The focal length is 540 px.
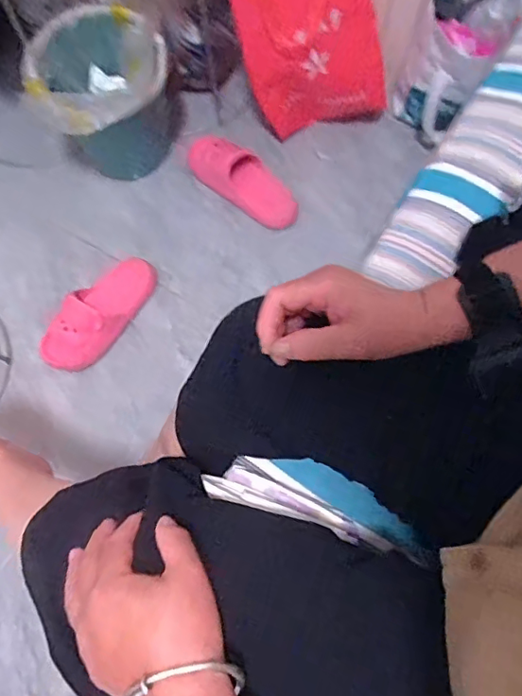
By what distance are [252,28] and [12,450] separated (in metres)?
0.809

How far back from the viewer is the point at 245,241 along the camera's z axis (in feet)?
3.643

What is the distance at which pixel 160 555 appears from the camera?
338mm

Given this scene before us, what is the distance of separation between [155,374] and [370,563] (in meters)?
0.694

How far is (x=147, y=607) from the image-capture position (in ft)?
0.989

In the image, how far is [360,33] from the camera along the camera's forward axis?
1.024 meters

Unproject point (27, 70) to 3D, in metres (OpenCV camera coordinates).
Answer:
(-0.438, -0.522, 1.010)

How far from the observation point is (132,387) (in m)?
1.020

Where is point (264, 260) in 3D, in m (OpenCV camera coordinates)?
(0.007, -0.178, 1.094)

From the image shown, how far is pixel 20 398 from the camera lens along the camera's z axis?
3.285ft

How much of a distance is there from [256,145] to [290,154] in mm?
77

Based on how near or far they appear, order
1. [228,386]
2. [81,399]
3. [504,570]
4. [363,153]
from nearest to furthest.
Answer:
[504,570]
[228,386]
[81,399]
[363,153]

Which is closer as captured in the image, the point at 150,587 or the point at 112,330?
the point at 150,587

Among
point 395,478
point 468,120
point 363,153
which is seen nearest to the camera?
point 395,478

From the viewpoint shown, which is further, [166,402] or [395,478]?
[166,402]

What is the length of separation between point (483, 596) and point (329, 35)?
1.009m

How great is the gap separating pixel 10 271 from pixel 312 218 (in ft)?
2.117

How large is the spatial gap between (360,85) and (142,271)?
0.584 m

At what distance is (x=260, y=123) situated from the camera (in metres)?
1.244

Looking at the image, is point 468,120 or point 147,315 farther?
point 147,315

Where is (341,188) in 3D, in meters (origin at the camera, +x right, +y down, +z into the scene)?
(0.174, -0.342, 1.156)

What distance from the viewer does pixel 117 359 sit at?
3.397 ft

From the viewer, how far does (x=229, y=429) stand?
0.495 m
